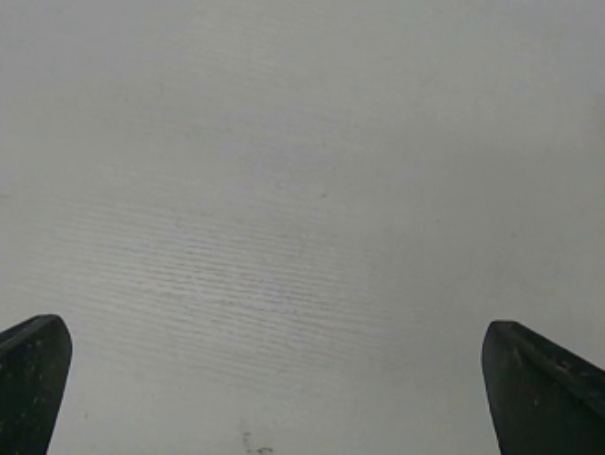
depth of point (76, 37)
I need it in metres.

0.358 m

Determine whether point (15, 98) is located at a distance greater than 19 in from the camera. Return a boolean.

false

